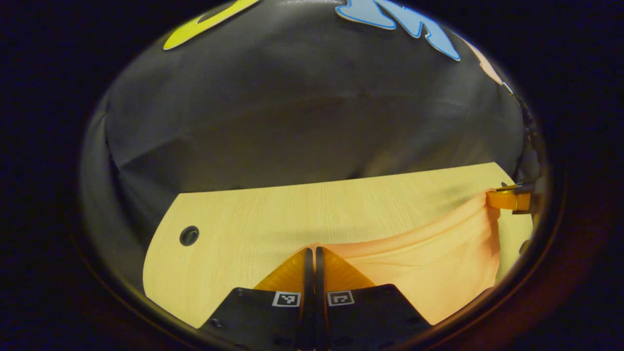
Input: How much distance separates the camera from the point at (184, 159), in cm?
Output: 26.1 centimetres
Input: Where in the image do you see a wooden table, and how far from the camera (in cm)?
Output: (253, 229), 23.8 centimetres
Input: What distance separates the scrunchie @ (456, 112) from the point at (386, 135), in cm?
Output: not in view
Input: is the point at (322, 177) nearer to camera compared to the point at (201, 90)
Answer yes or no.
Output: no
